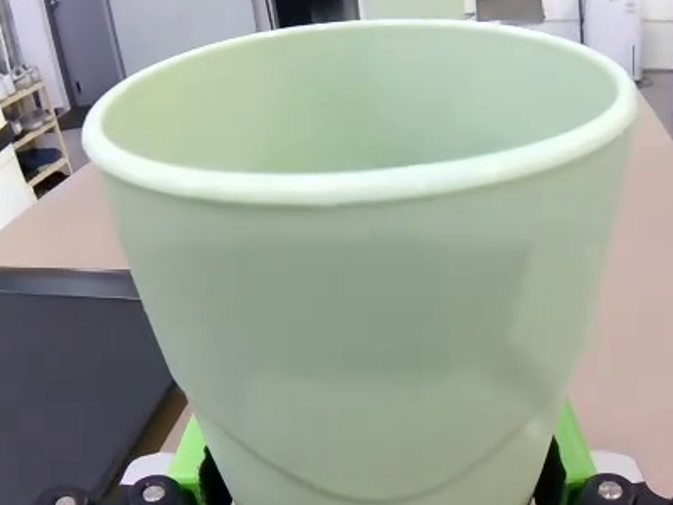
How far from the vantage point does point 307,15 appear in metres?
3.755

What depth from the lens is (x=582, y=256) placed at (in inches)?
2.74

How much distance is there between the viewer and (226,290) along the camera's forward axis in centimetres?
6.5

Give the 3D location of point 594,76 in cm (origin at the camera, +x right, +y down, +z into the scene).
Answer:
(4.0, -2.7, 8.7)

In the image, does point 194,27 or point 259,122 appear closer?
point 259,122

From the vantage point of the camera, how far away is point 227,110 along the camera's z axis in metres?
0.117

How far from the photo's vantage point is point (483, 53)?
0.357 feet

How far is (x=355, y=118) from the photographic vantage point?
0.415 feet

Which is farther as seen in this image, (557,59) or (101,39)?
(101,39)

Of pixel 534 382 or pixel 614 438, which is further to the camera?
pixel 614 438

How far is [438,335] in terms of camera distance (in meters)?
0.066

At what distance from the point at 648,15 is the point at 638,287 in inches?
150.84

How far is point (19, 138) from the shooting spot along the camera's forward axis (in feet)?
9.766

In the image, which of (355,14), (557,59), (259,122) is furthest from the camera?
(355,14)

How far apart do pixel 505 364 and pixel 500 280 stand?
0.57 inches

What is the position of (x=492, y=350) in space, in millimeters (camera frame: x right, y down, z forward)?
(18, 12, 70)

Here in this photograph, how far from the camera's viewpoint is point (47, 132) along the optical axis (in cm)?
325.6

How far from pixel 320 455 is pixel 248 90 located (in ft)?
0.239

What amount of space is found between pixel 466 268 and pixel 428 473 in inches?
1.42

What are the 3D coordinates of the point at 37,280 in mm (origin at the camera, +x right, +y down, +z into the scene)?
(-208, 20, 391)

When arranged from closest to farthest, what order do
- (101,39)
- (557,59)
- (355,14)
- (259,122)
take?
(557,59), (259,122), (355,14), (101,39)

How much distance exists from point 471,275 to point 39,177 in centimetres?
355.1

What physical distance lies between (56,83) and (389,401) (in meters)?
5.373
